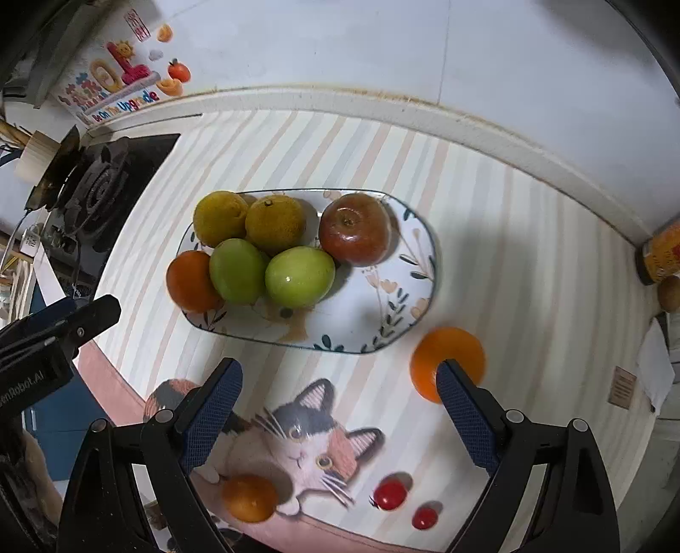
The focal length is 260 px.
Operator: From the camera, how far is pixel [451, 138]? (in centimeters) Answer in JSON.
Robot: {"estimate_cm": 28.4}
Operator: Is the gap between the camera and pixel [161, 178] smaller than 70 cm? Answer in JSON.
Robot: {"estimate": true}
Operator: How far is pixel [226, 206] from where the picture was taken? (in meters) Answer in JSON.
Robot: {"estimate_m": 0.231}
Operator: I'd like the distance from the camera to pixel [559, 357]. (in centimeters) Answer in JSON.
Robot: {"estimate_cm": 20.4}
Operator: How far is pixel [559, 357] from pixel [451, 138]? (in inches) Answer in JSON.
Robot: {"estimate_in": 11.8}
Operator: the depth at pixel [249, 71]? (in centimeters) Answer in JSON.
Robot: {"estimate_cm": 28.3}
